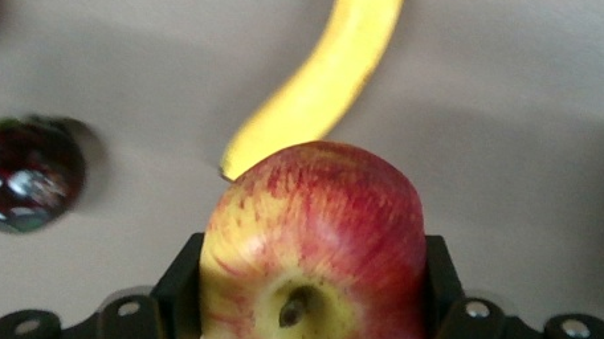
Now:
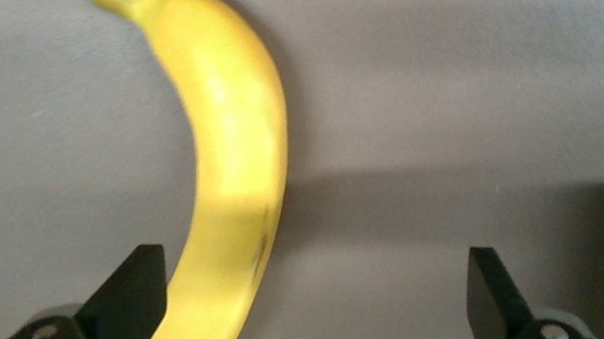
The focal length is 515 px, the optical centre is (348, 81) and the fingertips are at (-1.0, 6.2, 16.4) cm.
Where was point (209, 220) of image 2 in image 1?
[330, 48]
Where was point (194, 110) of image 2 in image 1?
out of view
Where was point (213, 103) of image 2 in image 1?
out of view
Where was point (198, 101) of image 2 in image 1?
out of view
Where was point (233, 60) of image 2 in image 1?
out of view
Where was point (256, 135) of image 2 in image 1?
[383, 1]
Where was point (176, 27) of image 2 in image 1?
out of view
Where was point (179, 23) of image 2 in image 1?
out of view
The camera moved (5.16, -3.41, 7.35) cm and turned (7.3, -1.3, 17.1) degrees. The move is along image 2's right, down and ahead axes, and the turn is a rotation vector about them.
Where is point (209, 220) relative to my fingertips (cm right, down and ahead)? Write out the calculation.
Match in image 1: (330, 48)
Lens distortion: small
With the camera's turn undone = (330, 48) rotated by (-7.3, 1.3, -17.1) degrees = (342, 118)
Parallax in x = 342 − 209 = 133 px
Pixels from centre = 342 − 348 = -6 px
Depth = (focal length × move right − pixels from centre × move ahead) / parallax = (515 × 5.16 − (-6) × 7.35) / 133 = (2657.4 − (-44.1)) / 133 = 2701.5 / 133 = 20.3 cm
Right of the camera = (x − centre x) × depth / focal length = (209 − 348) × 20.3 / 515 = -5.5 cm
Down from the camera = (y − centre y) × depth / focal length = (220 − 81) × 20.3 / 515 = 5.5 cm
From the fingertips = (right, down, depth) − fingertips = (-5.5, 5.5, 20.3) − (-1.0, 6.2, 16.4) = (-4.5, -0.7, 3.9) cm
Between the fingers? no
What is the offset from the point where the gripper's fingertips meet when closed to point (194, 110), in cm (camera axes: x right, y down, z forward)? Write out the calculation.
Match in image 1: out of view, so can't triangulate
Depth ≈ 19.8 cm
Right of the camera = (x − centre x) × depth / focal length = (194 − 348) × 19.8 / 515 = -5.9 cm
Down from the camera = (y − centre y) × depth / focal length = (110 − 81) × 19.8 / 515 = 1.1 cm
From the fingertips = (right, down, depth) − fingertips = (-5.9, 1.1, 19.8) − (-1.0, 6.2, 16.4) = (-4.9, -5.1, 3.4) cm
Between the fingers? no
